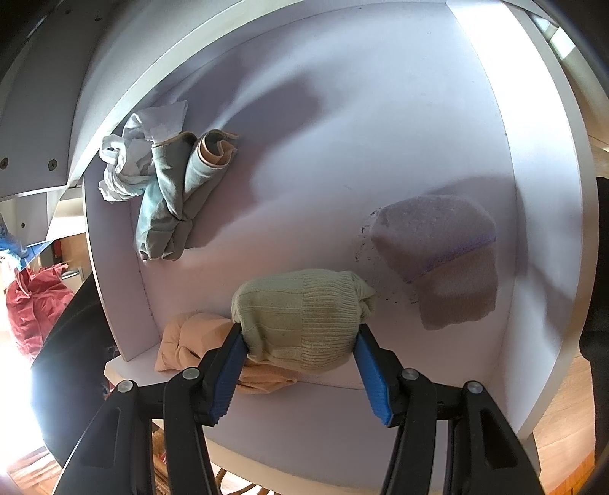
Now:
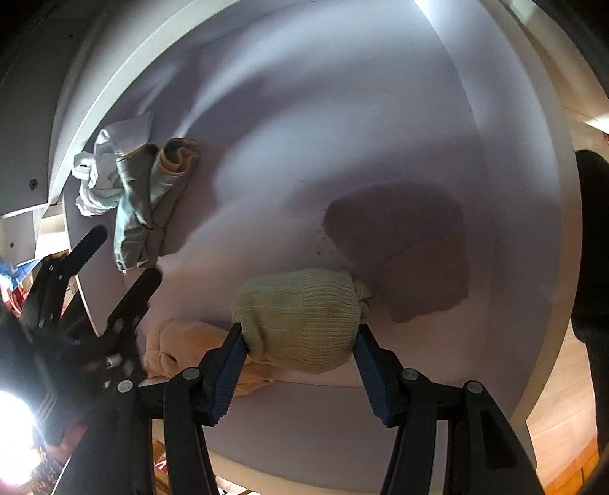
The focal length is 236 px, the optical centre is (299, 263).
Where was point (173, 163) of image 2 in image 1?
[214, 155]
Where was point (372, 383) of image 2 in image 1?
on the gripper
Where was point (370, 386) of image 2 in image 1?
on the gripper
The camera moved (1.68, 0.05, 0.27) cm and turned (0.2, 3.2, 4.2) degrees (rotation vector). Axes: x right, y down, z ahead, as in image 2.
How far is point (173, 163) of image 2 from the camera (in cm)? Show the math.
Match in image 1: (214, 155)
Lens distortion: too large to triangulate
Estimated depth: about 17.3 cm
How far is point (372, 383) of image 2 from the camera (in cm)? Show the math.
Match in image 1: it moves with the camera, so can't triangulate
Estimated depth: about 8.4 cm
